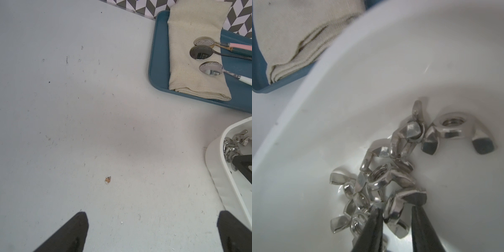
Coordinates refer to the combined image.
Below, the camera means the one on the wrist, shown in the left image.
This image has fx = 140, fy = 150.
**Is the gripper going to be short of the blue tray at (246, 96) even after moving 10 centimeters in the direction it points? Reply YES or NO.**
YES.

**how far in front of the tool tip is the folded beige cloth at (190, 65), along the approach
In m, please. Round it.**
That'd be 0.28 meters.

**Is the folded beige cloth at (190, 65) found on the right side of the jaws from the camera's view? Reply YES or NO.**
YES.

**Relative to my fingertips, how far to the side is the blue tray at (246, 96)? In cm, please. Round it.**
About 27 centimeters to the right.

